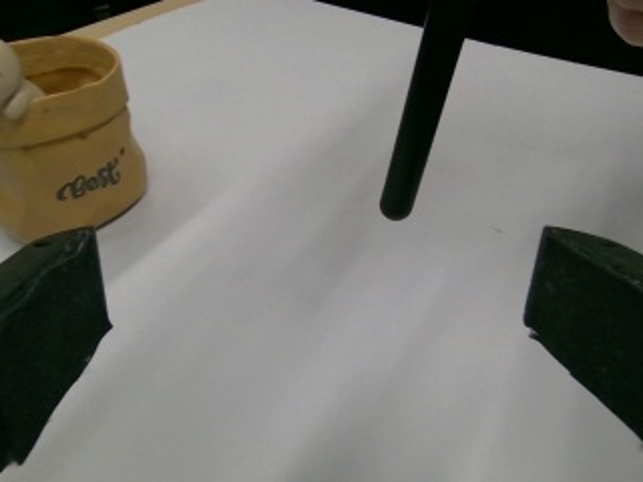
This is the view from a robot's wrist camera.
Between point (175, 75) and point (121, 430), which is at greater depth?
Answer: point (175, 75)
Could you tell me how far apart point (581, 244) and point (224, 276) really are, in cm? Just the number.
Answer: 16.6
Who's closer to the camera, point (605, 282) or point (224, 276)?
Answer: point (605, 282)
